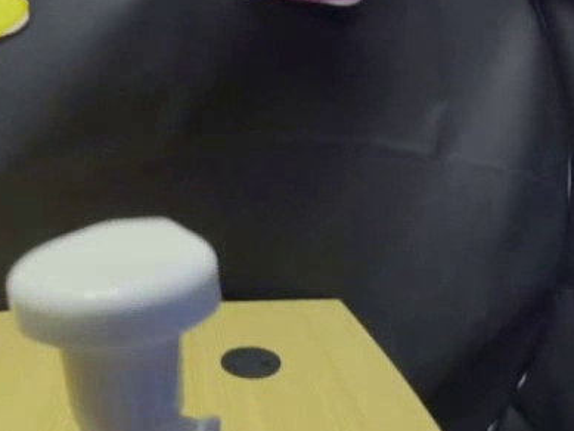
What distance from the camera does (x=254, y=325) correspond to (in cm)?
52.7

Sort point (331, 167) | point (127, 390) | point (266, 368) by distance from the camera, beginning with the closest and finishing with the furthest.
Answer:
1. point (127, 390)
2. point (266, 368)
3. point (331, 167)

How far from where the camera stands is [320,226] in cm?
61.2

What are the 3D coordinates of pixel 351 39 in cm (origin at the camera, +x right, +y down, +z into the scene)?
(9.5, -25.1, 56.4)

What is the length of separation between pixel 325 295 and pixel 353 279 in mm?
45

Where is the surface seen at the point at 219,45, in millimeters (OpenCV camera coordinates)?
(-59, -230, 540)

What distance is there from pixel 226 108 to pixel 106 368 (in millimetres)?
518

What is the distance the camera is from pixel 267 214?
598 millimetres

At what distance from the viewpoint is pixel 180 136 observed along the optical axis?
0.559 meters

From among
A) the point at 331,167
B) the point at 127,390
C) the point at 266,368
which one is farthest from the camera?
the point at 331,167

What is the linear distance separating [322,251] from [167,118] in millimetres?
259

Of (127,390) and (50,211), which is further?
(50,211)

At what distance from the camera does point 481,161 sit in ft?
2.071

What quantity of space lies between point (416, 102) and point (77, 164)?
1.388 feet

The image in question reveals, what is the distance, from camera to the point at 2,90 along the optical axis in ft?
1.652

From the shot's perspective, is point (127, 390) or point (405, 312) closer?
point (127, 390)

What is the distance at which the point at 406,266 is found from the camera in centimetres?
64.6

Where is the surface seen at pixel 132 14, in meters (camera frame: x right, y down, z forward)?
(-0.147, -0.281, 0.511)

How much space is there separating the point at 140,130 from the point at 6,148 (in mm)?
164

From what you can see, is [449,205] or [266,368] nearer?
[266,368]

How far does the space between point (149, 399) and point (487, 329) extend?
72.4 centimetres

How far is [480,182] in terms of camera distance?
639mm

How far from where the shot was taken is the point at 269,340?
0.491 meters
